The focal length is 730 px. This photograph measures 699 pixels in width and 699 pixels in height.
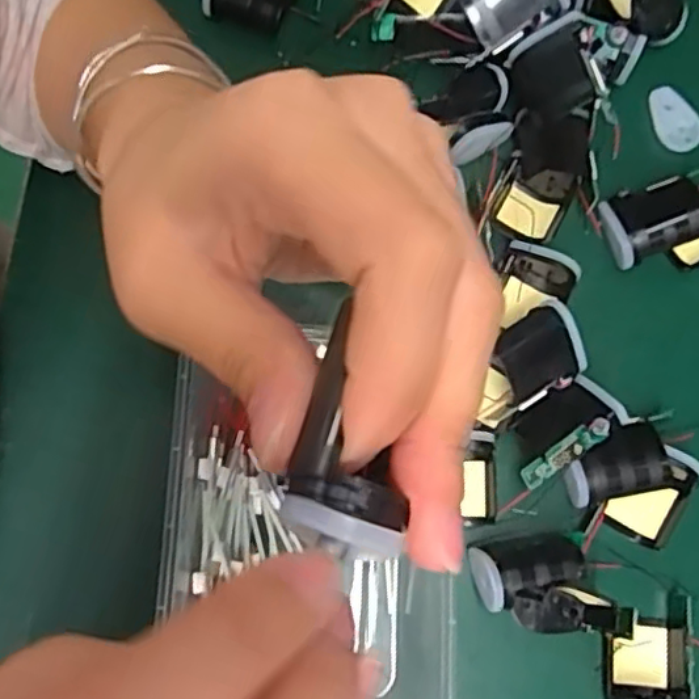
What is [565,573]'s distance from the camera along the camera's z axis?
11.80 inches

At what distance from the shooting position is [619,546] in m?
0.332

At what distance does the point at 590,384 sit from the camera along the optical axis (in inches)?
13.09

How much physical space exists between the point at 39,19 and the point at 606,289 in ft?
0.890

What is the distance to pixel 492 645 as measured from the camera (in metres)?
0.318

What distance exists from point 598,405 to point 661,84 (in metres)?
0.181

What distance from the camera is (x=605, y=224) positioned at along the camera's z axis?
0.363 m

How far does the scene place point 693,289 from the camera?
36.9cm

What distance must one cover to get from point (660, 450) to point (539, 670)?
111 mm

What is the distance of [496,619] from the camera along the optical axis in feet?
1.044

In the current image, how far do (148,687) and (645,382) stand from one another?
1.045ft

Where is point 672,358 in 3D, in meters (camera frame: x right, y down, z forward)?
(0.153, 0.006, 0.360)

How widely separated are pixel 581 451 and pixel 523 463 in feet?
0.081

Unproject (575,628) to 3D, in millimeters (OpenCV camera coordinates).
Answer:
(98, 122, 315)

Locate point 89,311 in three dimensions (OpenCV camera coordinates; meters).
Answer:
(-0.127, -0.017, 0.354)

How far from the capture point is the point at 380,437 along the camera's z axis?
0.382 ft

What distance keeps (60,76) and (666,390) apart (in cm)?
29.6

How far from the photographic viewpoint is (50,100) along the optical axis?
288 mm
